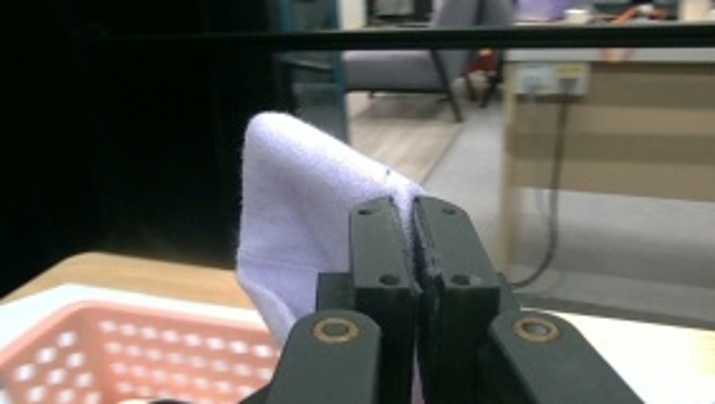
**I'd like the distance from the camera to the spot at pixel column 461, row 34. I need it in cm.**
The spot at pixel column 461, row 34 sits about 100.0 cm away.

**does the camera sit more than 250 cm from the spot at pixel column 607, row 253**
no

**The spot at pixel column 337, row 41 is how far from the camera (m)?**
Somewhere near 1.066 m.

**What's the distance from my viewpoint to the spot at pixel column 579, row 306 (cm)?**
About 153.2 cm from the camera.

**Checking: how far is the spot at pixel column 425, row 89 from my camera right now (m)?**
It's 3.190 m away.

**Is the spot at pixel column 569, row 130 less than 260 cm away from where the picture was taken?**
yes

